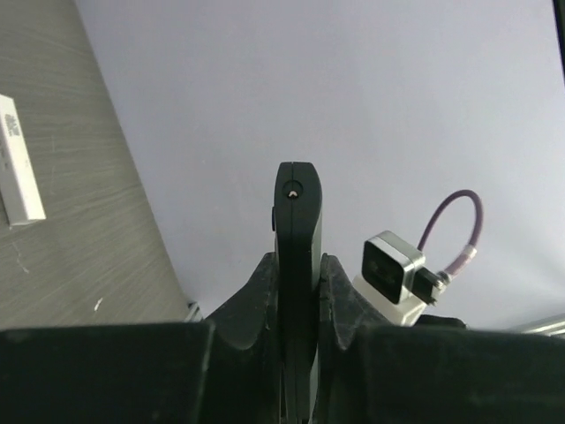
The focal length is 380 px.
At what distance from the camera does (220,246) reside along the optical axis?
867 millimetres

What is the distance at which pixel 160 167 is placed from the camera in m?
0.832

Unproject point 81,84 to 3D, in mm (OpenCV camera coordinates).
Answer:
(-356, -227, 694)

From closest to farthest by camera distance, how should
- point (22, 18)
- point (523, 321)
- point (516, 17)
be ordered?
point (22, 18) < point (516, 17) < point (523, 321)

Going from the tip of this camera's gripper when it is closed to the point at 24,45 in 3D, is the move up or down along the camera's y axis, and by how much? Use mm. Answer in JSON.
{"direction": "up", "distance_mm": 258}

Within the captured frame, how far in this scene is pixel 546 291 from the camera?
2.856ft

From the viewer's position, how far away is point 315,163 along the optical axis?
83.0cm

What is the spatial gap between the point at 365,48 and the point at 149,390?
851 mm

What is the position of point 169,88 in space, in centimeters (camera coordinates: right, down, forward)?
(-23.4, -25.5, 80.3)

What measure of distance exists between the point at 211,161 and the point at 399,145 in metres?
0.409

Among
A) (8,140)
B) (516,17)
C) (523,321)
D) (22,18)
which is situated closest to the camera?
(8,140)

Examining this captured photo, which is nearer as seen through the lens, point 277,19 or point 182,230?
point 277,19

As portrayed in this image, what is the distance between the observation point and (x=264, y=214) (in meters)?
0.852

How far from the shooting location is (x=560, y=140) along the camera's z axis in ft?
2.647

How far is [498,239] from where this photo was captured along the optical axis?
33.52 inches

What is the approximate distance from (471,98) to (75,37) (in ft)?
2.612

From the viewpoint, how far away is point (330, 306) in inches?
3.53

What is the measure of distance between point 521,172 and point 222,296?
736mm

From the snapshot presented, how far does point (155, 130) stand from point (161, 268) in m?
0.288

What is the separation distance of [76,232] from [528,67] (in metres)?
0.916

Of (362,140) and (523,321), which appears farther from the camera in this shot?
(523,321)

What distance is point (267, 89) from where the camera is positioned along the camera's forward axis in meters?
0.802

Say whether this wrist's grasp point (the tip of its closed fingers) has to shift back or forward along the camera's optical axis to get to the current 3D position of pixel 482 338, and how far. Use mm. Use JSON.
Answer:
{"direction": "back", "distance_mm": 117}

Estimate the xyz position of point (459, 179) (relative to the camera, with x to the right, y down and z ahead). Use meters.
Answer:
(0.396, -0.072, 0.829)

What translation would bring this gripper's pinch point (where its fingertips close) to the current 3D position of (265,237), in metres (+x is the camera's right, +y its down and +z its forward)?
(-0.043, 0.038, 0.713)

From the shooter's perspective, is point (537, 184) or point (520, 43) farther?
point (537, 184)

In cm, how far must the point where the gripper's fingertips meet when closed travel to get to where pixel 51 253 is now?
46.3
